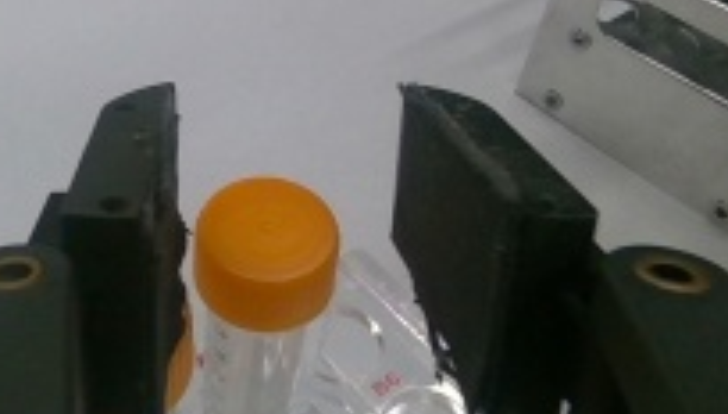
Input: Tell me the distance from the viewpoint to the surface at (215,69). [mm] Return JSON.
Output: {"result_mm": 320}
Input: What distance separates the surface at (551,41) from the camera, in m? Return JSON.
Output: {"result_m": 0.31}
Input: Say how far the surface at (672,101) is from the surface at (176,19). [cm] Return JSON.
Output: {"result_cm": 20}
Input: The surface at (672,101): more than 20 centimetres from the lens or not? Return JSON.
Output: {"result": true}
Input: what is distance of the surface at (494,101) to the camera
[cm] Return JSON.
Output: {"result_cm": 33}
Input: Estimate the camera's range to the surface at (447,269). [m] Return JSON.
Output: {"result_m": 0.10}
